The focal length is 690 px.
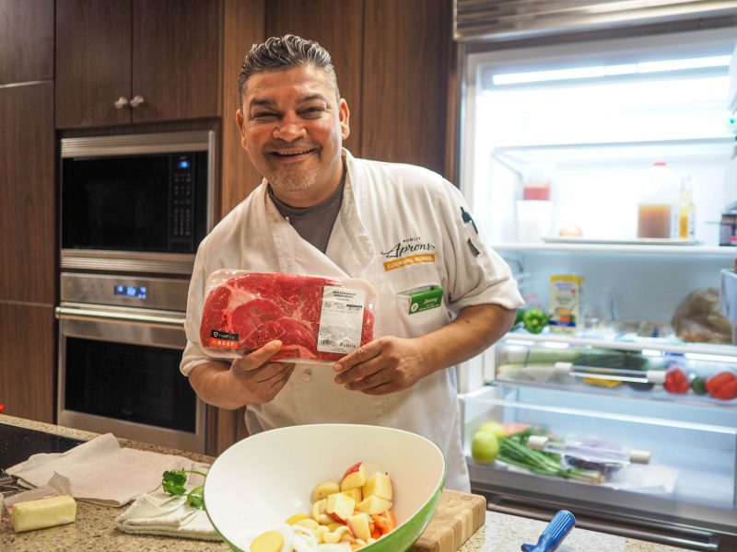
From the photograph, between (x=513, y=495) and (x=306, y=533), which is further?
(x=513, y=495)

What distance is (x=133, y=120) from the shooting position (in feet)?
9.30

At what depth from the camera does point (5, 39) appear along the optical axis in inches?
126

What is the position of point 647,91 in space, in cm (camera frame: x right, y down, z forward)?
(96, -64, 240)

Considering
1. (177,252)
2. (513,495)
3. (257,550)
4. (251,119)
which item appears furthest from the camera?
(177,252)

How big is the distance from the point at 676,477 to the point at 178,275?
1952mm

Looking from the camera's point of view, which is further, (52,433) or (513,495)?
(513,495)

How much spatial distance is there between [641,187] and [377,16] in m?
1.13

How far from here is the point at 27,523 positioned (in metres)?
1.12

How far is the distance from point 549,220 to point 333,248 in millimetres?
1261

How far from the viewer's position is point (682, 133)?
87.5 inches

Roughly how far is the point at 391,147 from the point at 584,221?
79 centimetres

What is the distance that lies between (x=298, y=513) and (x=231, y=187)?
71.7 inches

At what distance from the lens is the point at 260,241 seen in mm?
1585

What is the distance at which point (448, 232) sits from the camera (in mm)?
1608

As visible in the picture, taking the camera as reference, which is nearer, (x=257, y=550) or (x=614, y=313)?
(x=257, y=550)

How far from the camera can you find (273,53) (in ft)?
4.72

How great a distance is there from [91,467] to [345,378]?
551mm

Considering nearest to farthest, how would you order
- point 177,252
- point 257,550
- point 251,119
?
point 257,550
point 251,119
point 177,252

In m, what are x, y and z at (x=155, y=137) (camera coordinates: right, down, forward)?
(-0.86, -0.56, 2.80)

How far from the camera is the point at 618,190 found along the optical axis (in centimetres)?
259

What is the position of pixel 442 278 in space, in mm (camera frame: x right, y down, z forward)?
(173, 5, 1615)

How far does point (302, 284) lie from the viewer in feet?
4.25
